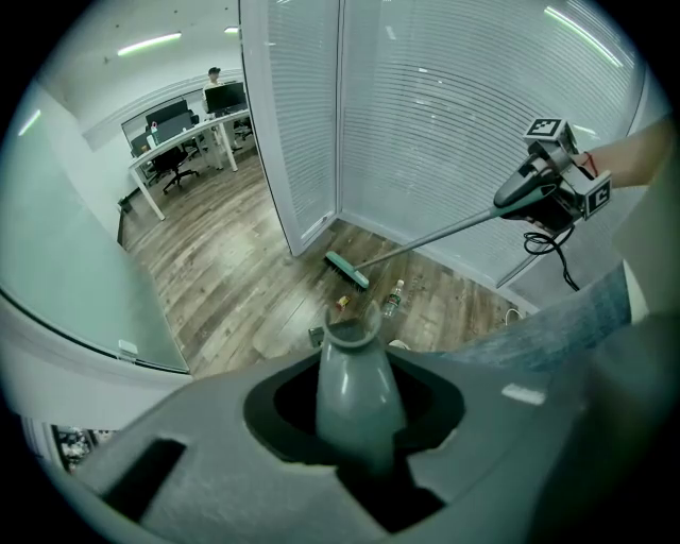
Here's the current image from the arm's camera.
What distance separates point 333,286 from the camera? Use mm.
855mm
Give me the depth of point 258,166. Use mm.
1849mm
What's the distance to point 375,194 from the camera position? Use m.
0.921m
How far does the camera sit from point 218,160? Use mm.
1794mm
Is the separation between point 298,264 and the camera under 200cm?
yes
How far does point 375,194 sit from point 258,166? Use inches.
76.3in
